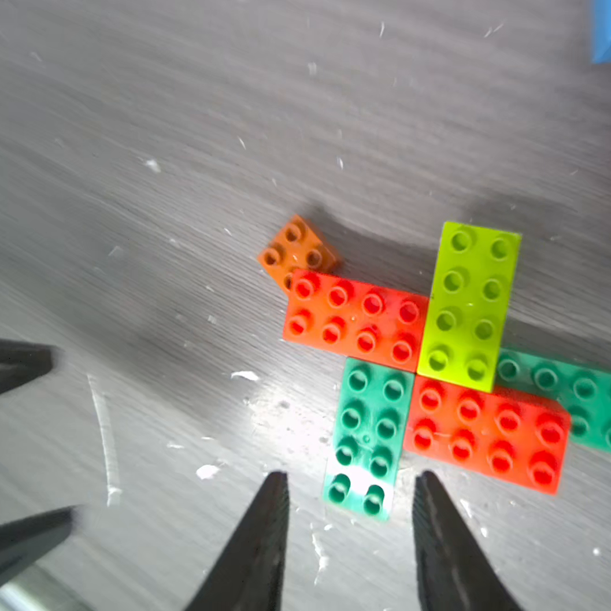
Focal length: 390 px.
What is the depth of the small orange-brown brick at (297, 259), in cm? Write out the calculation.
Physical size ≈ 3.2 cm
Edge pixels: (275, 280), (321, 237)
Size in the image = sqrt((321 - 275)^2 + (280 - 237)^2) = 63 px
Depth = focal length * physical size / size in the image = 390 * 3.2 / 63 = 19.8 cm
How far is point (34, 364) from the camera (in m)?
0.190
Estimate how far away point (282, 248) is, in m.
0.203
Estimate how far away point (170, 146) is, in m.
0.243
